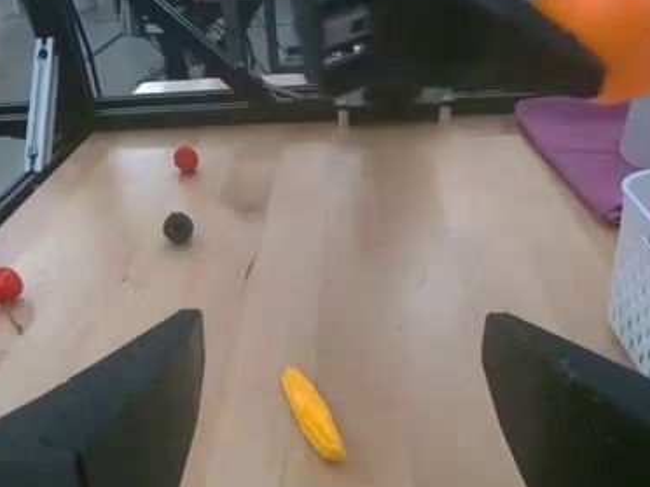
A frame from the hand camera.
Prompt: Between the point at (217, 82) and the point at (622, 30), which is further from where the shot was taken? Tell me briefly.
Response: The point at (217, 82) is deeper.

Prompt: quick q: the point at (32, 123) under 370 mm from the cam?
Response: No.

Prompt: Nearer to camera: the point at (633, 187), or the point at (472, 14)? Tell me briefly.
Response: Closer: the point at (472, 14)

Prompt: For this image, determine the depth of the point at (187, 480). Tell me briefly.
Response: It's 260 mm away.

